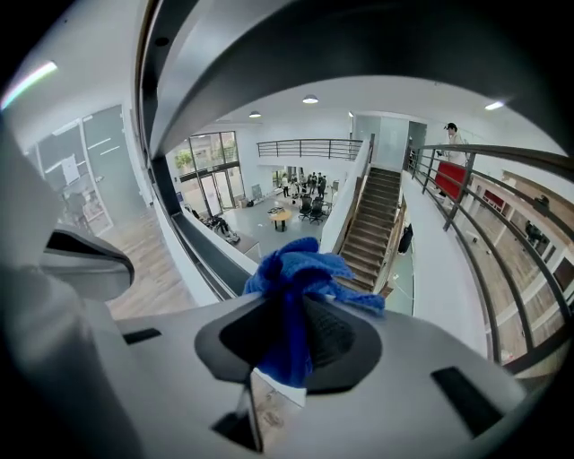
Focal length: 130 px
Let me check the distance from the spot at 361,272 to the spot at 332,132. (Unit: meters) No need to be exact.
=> 5.9
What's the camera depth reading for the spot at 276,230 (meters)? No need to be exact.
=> 6.3
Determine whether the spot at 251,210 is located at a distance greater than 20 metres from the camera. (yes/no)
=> No
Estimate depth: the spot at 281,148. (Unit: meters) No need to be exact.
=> 7.1
